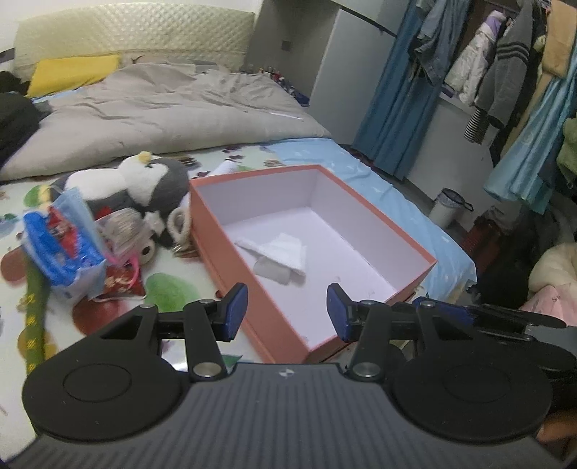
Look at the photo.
distance between the spot at (202, 277) and the spot at (139, 136) (meters) = 0.444
the spot at (335, 145) distance from viewpoint (meters) = 1.102
the spot at (202, 277) vs the spot at (148, 101) closest = spot at (202, 277)
the spot at (335, 145) → the spot at (341, 227) length (meters) = 0.617
